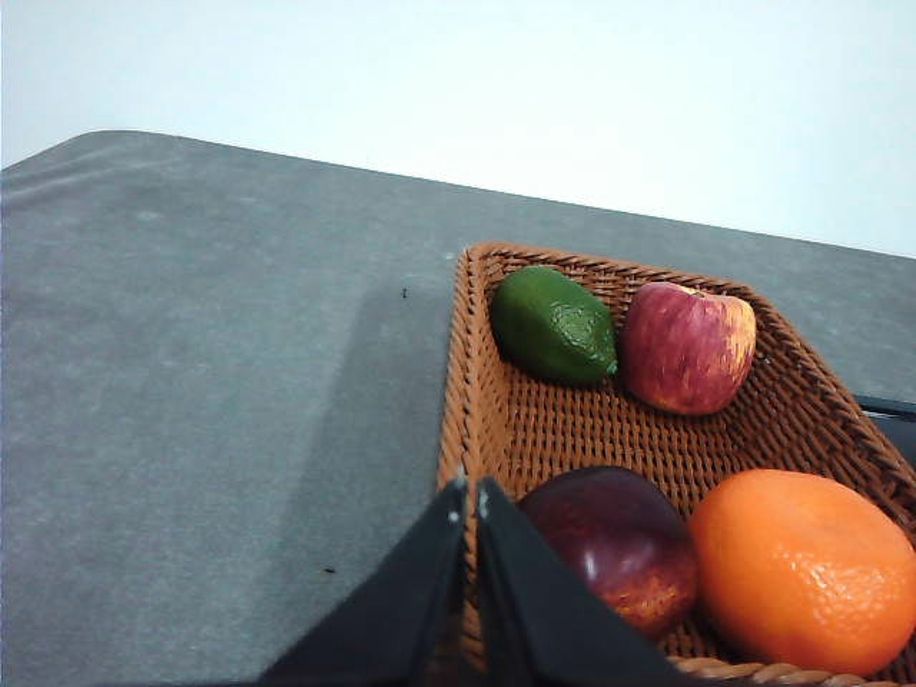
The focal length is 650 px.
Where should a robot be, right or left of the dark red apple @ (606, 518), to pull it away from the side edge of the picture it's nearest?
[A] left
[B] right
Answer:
A
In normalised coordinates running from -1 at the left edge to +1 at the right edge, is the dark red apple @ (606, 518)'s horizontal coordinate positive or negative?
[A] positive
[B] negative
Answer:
A
